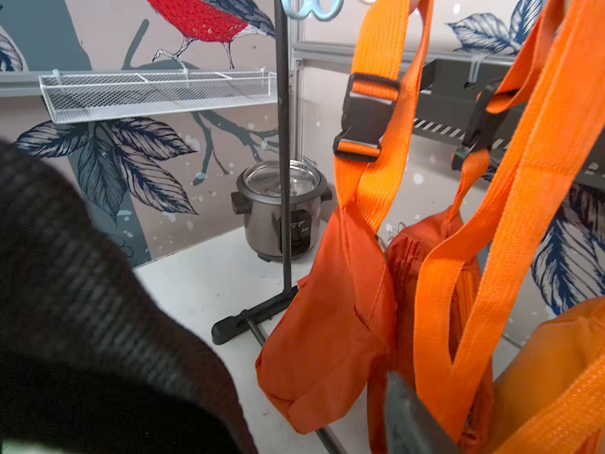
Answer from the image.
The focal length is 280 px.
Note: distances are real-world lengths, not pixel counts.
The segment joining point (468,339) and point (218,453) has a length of 0.194 m.
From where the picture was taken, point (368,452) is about 0.370 m away.
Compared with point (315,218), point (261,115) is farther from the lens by 0.146 m.
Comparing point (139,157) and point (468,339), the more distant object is point (139,157).
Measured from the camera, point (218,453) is 0.067 m away.
